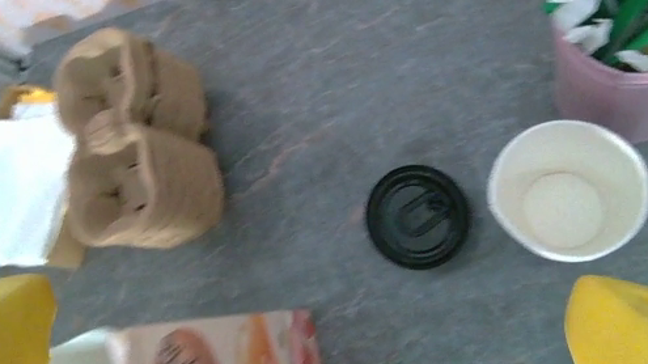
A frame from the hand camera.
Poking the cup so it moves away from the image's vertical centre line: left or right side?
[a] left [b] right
a
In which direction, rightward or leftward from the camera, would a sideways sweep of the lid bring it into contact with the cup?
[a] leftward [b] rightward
b
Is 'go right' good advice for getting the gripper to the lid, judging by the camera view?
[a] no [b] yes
b
